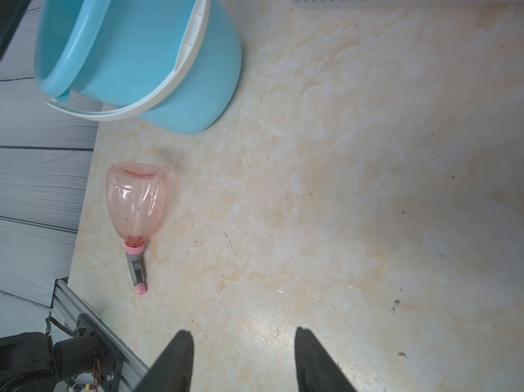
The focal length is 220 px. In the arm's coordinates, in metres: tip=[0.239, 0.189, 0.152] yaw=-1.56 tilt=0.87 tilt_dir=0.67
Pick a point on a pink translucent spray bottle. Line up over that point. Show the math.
Pink translucent spray bottle: at (135, 182)
Going straight down, the gripper lands at: (333, 291)
Gap right in the image ~ -0.236 m
Gap up in the image ~ 0.120 m
Image right, in the arm's axes = (cos(yaw), sin(yaw)) = (cos(-1.56), sin(-1.56)) = (0.011, -1.000)
Image up, in the arm's axes = (-sin(yaw), cos(yaw)) = (1.000, 0.011)
Move = gap right * image right + gap up * image up = -0.236 * (0.011, -1.000) + 0.120 * (1.000, 0.011) = (0.117, 0.237) m
New position = tip + move = (0.239, 0.189) + (0.117, 0.237) = (0.356, 0.426) m
Distance to move = sqrt(0.117**2 + 0.237**2) = 0.264 m
Lined up to begin with (within 0.02 m)? 0.264 >= 0.02, so no
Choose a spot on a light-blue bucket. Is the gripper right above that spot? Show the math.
Light-blue bucket: at (148, 54)
Going straight down, the gripper lands at: (333, 291)
Gap right in the image ~ -0.115 m
Gap up in the image ~ 0.197 m
Image right, in the arm's axes = (cos(yaw), sin(yaw)) = (cos(-1.56), sin(-1.56)) = (0.011, -1.000)
Image up, in the arm's axes = (-sin(yaw), cos(yaw)) = (1.000, 0.011)
Move = gap right * image right + gap up * image up = -0.115 * (0.011, -1.000) + 0.197 * (1.000, 0.011) = (0.196, 0.117) m
New position = tip + move = (0.239, 0.189) + (0.196, 0.117) = (0.435, 0.306) m
Distance to move = sqrt(0.196**2 + 0.117**2) = 0.228 m
Lined up (within 0.02 m)? 0.228 >= 0.02, so no
